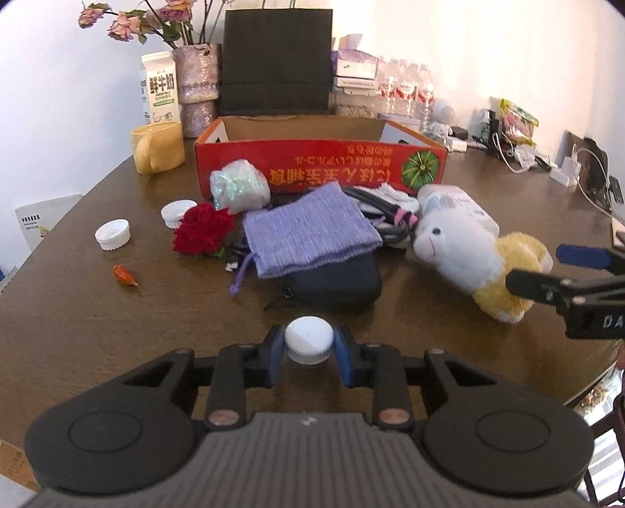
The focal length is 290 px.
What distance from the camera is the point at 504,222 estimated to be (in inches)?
13.97

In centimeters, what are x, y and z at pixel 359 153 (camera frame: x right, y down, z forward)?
(6.1, -13.3, 34.2)

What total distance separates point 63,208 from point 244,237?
3.339 ft

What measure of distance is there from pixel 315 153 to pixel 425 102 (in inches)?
23.03

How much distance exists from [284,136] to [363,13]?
0.480 metres

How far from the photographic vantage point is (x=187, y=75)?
0.532 m

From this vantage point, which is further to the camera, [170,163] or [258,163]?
[170,163]

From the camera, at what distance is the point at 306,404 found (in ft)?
0.500

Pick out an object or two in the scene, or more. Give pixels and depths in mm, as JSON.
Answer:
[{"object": "red fabric rose", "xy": [203, 231], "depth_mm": 243}, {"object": "open red cardboard box", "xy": [320, 168], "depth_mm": 349}, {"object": "dark brown wooden table", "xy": [78, 313], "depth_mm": 187}, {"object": "purple drawstring cloth bag", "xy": [309, 235], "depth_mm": 215}, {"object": "dark zippered pouch", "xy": [336, 281], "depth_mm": 195}]

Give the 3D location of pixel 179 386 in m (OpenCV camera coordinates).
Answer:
(-0.038, 0.036, 0.073)

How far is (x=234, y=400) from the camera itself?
66 mm

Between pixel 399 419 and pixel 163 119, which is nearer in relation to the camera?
pixel 399 419

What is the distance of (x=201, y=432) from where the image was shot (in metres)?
0.053

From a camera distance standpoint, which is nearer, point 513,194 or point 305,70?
point 513,194

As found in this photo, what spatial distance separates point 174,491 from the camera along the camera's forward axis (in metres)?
0.034

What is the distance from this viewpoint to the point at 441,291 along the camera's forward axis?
231 millimetres

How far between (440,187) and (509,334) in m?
0.187

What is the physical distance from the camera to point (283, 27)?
508 mm
